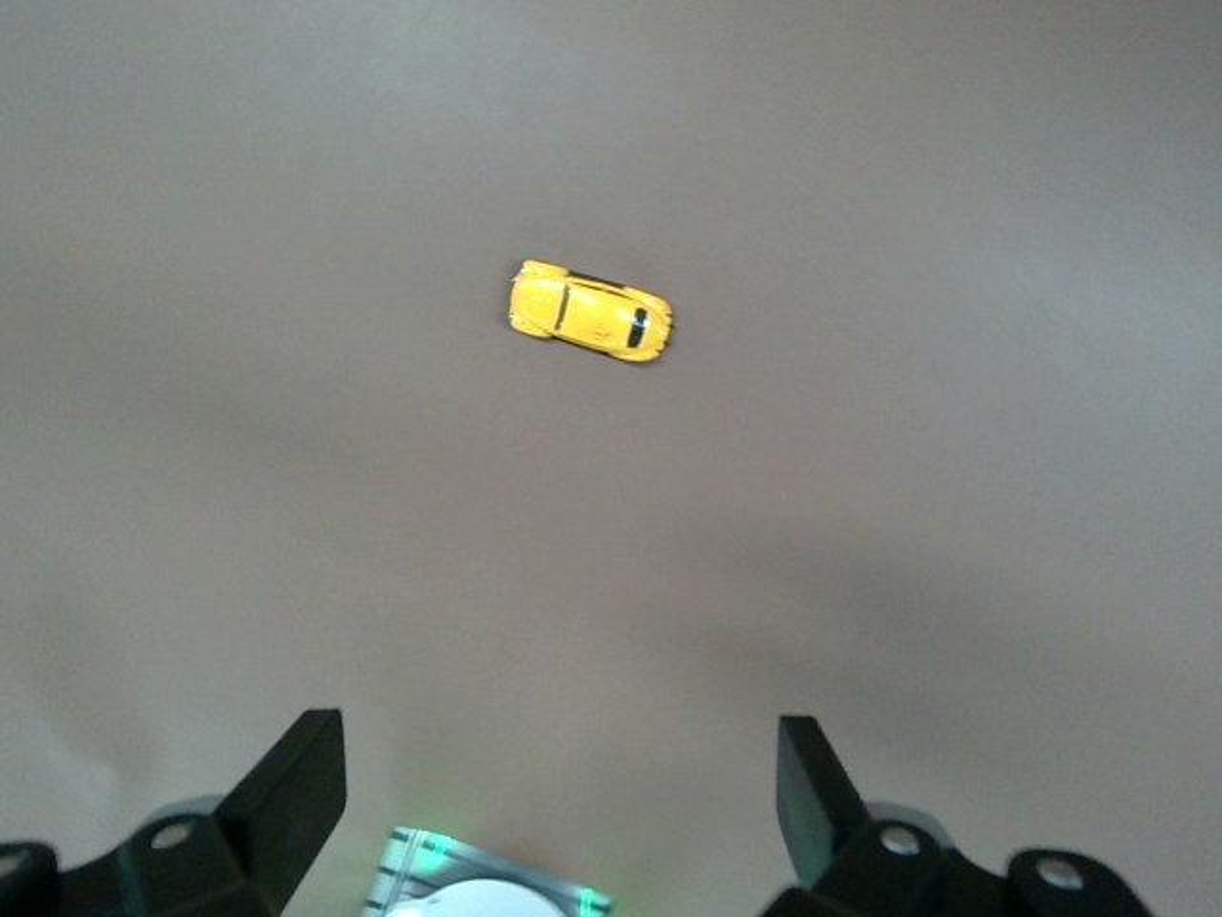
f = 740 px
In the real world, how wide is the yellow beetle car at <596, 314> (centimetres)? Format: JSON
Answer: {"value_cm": 4.3}
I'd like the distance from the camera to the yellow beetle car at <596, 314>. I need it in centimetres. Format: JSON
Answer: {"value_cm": 47.3}
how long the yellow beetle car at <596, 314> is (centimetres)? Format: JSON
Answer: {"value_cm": 10.5}
